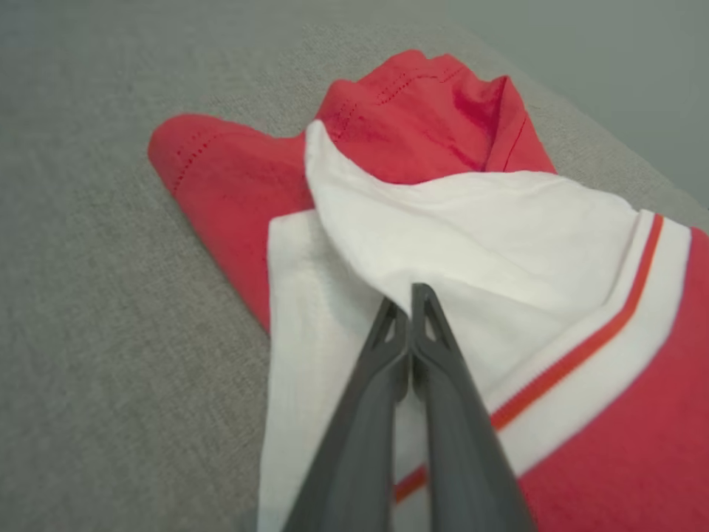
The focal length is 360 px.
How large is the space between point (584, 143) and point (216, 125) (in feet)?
0.814

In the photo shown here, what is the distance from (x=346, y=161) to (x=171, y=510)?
0.388 ft

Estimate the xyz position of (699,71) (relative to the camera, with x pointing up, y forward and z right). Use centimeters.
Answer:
(24.0, 38.7, 42.2)

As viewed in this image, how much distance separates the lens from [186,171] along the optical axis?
0.428 ft

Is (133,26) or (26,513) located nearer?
(26,513)

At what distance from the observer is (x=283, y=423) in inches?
4.12

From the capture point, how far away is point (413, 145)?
0.545 ft

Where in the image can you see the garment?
(662,414)

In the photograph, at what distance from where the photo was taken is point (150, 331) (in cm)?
12.4

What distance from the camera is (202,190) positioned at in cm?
13.1

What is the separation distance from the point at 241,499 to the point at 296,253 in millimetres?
71

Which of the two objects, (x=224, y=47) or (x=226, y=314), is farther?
(x=224, y=47)

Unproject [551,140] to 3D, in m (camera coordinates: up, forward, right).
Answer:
(0.086, 0.235, 0.135)

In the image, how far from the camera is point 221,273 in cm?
13.8

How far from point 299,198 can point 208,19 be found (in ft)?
0.597

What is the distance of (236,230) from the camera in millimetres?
130

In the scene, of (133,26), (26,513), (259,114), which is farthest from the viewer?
(133,26)

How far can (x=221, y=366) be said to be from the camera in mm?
120
